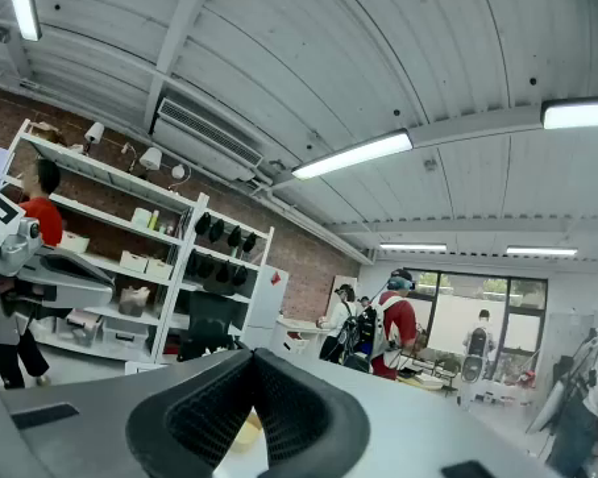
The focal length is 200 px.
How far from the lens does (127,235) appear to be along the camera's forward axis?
190.2cm

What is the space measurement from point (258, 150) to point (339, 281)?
11.792 feet

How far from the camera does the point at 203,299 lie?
1850mm

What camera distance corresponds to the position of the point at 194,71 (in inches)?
57.20

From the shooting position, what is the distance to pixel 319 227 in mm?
3861

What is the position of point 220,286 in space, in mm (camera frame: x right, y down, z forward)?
(-840, 517, 2007)

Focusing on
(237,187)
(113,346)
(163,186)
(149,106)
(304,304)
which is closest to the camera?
(113,346)

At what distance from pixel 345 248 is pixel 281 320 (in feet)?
7.79

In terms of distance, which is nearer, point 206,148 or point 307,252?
point 206,148

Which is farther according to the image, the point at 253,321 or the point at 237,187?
the point at 237,187

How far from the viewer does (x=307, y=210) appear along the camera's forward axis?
4.30m

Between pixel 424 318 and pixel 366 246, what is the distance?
2403 mm

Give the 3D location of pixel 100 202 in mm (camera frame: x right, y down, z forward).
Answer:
(-2352, -513, 1671)

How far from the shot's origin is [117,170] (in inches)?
54.08

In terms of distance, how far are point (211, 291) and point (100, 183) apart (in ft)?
6.46

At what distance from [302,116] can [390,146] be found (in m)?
0.94

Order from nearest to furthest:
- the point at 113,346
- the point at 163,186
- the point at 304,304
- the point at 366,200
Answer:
the point at 113,346 < the point at 163,186 < the point at 366,200 < the point at 304,304

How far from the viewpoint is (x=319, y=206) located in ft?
13.00

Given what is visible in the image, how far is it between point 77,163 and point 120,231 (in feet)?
3.14

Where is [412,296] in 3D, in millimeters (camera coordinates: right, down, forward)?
(3058, 1461, 5029)

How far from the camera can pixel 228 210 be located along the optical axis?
3032 millimetres

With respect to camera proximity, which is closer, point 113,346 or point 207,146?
point 113,346

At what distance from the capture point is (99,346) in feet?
3.73
